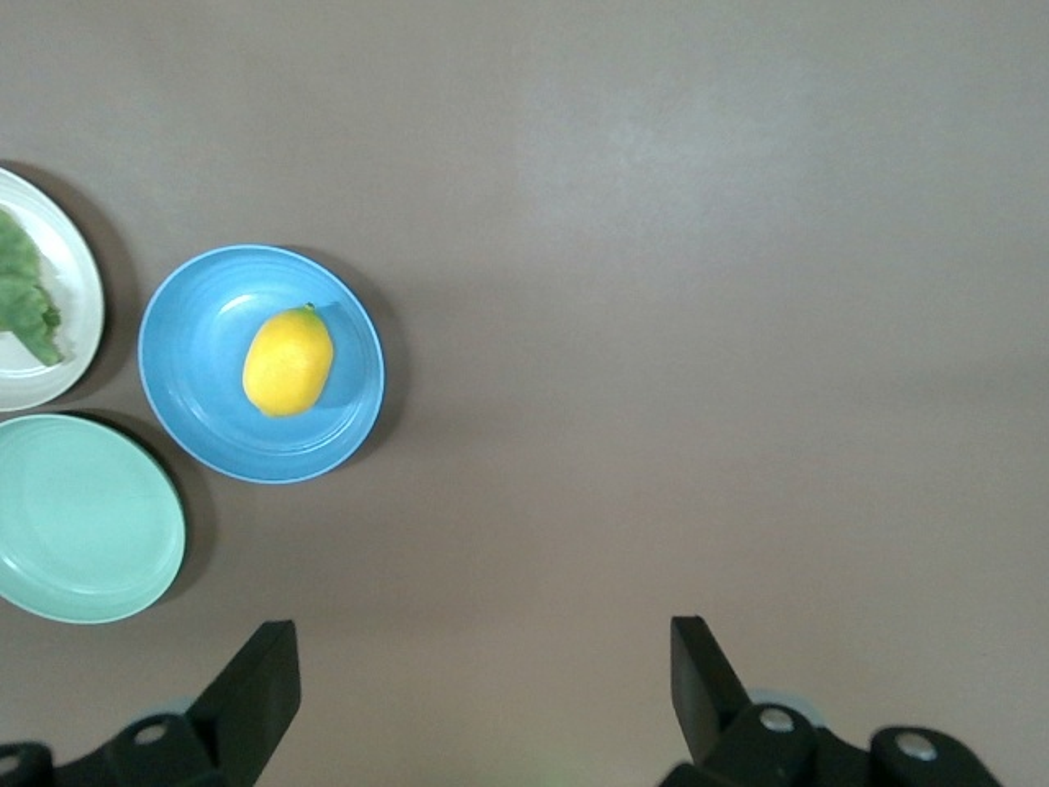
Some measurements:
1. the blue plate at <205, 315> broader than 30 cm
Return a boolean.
false
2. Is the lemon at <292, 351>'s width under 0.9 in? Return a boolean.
false
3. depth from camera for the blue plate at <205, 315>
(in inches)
20.4
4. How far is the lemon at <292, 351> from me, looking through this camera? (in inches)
18.2
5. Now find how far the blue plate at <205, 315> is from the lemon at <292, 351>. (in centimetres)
11.5
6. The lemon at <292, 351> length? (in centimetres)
8.8
